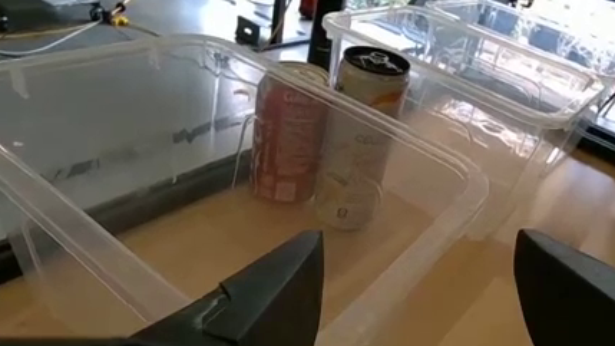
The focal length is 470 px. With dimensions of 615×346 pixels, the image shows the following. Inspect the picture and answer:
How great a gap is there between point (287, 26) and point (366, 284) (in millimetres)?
3046

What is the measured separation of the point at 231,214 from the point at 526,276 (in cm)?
34.7

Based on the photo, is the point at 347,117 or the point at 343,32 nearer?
the point at 347,117

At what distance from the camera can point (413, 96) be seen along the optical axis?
0.406 metres

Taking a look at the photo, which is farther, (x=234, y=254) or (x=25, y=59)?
(x=234, y=254)

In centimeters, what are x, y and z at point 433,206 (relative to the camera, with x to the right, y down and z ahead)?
(8.1, 2.1, 28.9)

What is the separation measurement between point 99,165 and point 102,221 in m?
0.050

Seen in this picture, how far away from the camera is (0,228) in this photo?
14.03 inches

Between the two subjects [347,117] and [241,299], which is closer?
[241,299]

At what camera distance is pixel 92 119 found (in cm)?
33.3

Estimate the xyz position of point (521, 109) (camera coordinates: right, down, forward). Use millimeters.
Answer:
(169, -50, 348)

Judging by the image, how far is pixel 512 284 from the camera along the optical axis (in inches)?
15.35

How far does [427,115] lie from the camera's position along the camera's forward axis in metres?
0.408

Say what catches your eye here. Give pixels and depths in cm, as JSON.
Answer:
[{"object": "pale can", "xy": [360, 139], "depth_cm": 33.0}]

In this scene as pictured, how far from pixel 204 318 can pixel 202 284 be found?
299 mm

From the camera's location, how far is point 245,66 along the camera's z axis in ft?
1.218

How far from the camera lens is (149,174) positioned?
0.404 meters

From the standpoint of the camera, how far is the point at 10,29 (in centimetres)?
257.5
